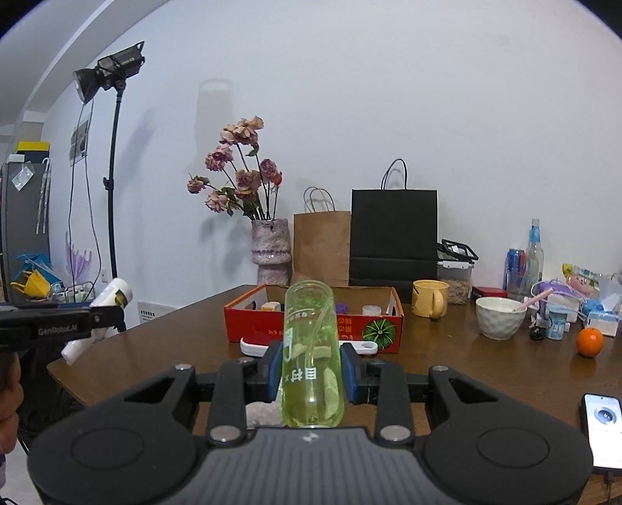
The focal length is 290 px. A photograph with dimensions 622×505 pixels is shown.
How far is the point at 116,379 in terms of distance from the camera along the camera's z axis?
369mm

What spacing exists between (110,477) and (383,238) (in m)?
0.817

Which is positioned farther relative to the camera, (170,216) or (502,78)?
(170,216)

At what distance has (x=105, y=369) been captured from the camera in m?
0.397

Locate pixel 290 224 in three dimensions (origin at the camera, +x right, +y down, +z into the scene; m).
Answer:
(-0.079, -0.197, 1.005)

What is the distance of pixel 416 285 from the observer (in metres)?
0.679

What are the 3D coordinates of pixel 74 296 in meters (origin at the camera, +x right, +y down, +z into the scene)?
(-1.519, 0.105, 1.377)

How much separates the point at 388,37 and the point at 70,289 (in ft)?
7.246

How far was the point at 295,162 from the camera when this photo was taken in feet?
3.148

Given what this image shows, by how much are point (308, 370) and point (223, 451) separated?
0.255 ft

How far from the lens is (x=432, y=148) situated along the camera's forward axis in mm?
793

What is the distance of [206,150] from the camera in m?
1.079

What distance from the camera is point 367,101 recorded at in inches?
32.67

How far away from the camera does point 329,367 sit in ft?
0.416

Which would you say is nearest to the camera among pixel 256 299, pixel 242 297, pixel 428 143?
pixel 242 297

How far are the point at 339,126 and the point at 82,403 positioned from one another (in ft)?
3.322

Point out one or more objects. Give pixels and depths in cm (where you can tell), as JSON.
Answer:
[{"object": "red cardboard box", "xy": [248, 318], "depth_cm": 51.8}, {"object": "clear green bottle", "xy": [311, 349]}]

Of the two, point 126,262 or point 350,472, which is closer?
point 350,472
